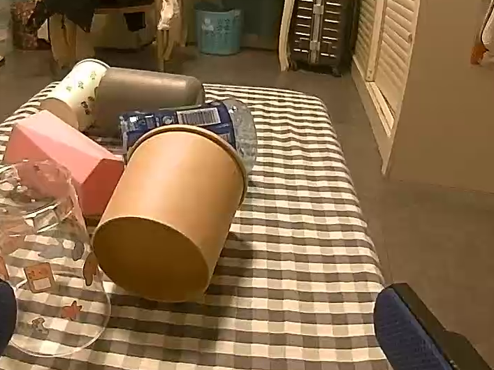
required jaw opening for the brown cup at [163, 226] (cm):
7.2
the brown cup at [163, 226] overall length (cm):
11.6
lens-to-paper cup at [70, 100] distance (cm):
42.7
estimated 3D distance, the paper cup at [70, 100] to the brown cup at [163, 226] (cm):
25.0
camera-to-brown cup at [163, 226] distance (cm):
22.5
